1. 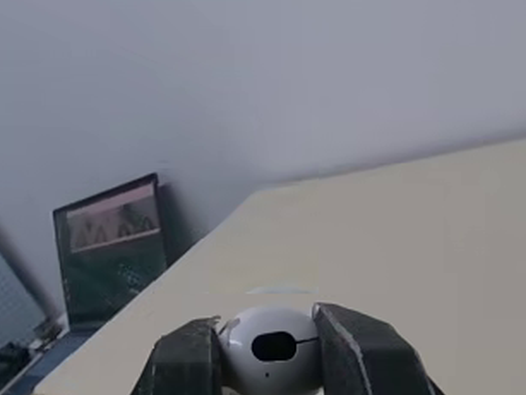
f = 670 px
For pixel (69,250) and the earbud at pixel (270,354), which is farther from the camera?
Pixel (69,250)
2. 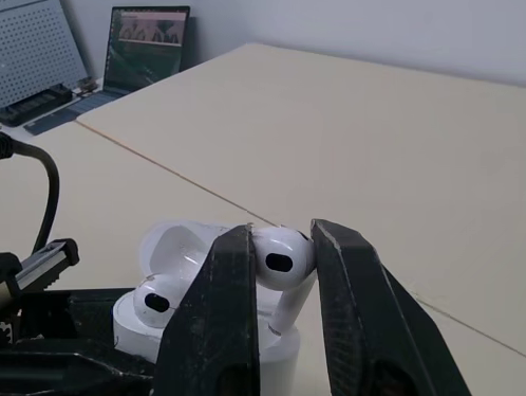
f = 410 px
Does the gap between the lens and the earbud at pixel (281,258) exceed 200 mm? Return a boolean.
False
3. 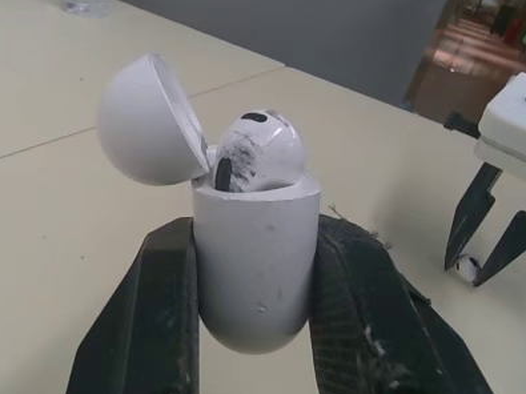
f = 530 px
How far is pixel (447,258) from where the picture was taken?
335 mm
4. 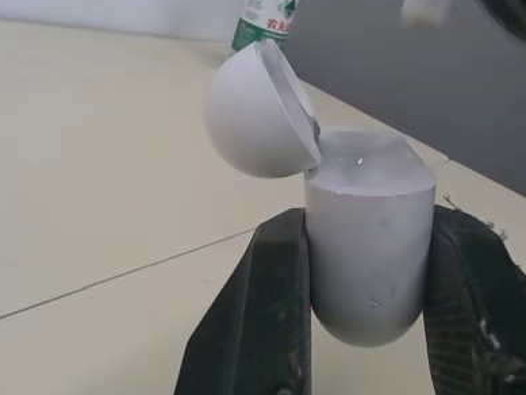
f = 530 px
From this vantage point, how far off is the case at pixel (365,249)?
77 mm
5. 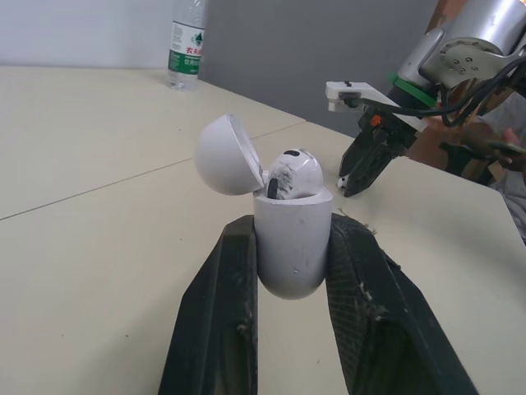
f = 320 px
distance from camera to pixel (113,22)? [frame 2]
997 mm
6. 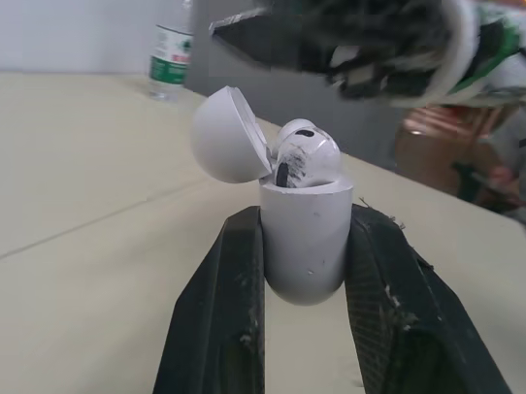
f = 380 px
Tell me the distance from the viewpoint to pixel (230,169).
84 mm
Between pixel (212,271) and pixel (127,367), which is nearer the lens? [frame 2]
Pixel (212,271)
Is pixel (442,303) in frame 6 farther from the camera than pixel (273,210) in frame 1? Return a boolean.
False
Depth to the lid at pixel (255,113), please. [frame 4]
77 mm
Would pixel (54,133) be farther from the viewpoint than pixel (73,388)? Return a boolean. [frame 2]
True
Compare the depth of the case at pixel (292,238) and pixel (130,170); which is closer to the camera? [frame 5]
The case at pixel (292,238)
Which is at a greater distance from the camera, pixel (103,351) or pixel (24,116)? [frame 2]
Pixel (24,116)
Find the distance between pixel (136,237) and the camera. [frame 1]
959 mm
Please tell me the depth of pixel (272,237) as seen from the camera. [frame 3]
77 mm
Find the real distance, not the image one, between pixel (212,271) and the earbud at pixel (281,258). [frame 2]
23 mm
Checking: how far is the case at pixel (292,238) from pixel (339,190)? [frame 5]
339 mm
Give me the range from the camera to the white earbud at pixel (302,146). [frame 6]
81 mm
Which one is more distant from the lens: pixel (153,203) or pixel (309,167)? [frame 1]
Pixel (153,203)
